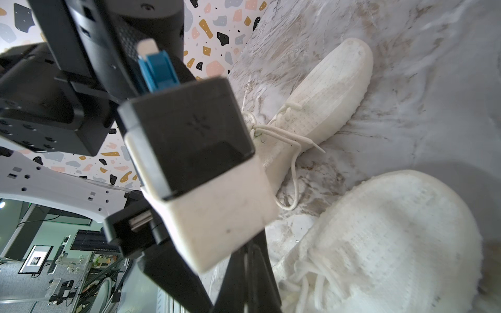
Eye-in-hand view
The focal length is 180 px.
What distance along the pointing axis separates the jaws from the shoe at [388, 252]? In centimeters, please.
1.4

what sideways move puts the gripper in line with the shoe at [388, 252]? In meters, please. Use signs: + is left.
-0.092

